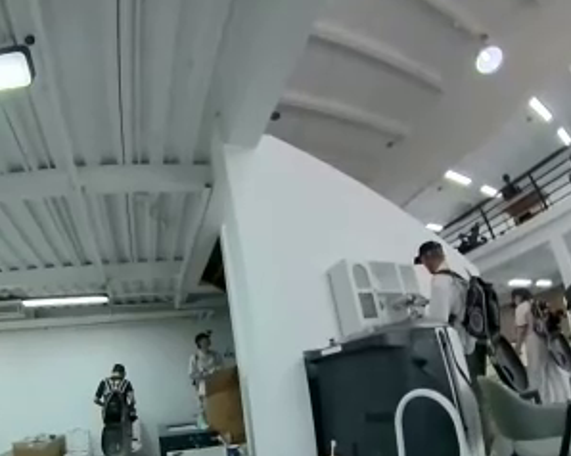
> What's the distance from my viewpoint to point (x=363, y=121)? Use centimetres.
Estimated at 708.4 centimetres.
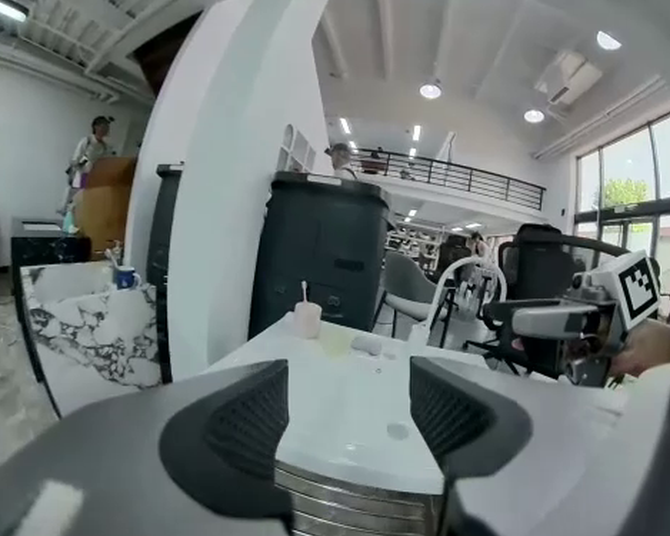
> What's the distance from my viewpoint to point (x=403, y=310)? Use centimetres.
Estimated at 135.0 centimetres.
